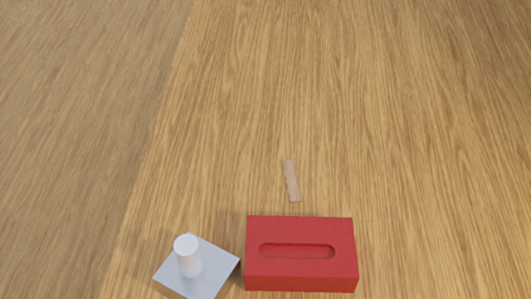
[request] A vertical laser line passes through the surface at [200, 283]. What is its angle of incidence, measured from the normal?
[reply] 0 deg.
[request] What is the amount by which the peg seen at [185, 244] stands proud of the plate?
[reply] 0.044 m.
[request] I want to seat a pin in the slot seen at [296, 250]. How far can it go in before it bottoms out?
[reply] 0.006 m.
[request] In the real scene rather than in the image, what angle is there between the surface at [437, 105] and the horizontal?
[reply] 0 deg.
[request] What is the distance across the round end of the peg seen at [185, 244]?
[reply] 0.022 m.
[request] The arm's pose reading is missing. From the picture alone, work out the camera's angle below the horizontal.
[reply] 49 deg.
